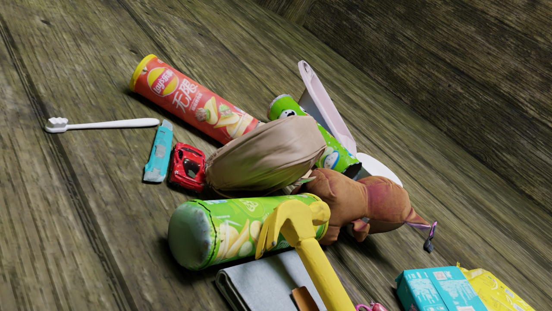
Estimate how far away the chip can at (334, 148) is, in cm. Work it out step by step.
Edge pixels: (272, 100), (354, 178)
Physical size across the view ≈ 23.6 cm
Apparent size = √((354 − 272)² + (178 − 100)²) = 113 px
Focal length ≈ 400 px
Depth = focal length × physical size ÷ apparent size = 400 × 23.6 ÷ 113 = 83.5 cm
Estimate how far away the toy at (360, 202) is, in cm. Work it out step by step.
Edge pixels: (291, 192), (430, 227)
Physical size across the view ≈ 22.8 cm
Apparent size = √((430 − 291)² + (227 − 192)²) = 143 px
Depth = focal length × physical size ÷ apparent size = 400 × 22.8 ÷ 143 = 63.8 cm
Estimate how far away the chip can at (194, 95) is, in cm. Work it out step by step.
Edge pixels: (136, 67), (243, 134)
Physical size across the view ≈ 21.5 cm
Apparent size = √((243 − 136)² + (134 − 67)²) = 126 px
Depth = focal length × physical size ÷ apparent size = 400 × 21.5 ÷ 126 = 68.3 cm
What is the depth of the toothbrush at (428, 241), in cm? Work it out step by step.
Edge pixels: (434, 221), (429, 253)
Physical size across the view ≈ 6.9 cm
Apparent size = √((434 − 429)² + (253 − 221)²) = 32 px
Depth = focal length × physical size ÷ apparent size = 400 × 6.9 ÷ 32 = 86.2 cm
